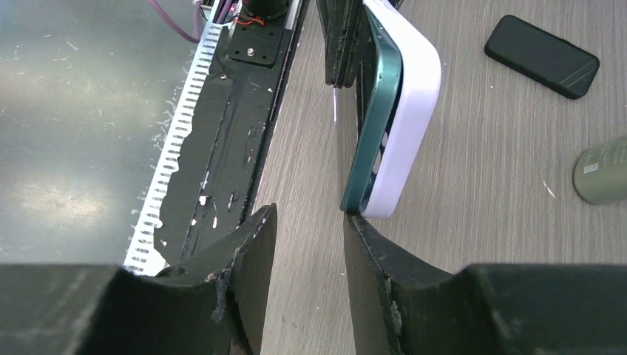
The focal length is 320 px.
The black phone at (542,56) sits 451 millimetres from the camera.
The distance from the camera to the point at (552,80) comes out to 442 millimetres.
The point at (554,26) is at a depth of 476 millimetres.
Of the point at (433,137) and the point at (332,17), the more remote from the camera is the point at (433,137).
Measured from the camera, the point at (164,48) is 464 millimetres away.
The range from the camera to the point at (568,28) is 476 millimetres.
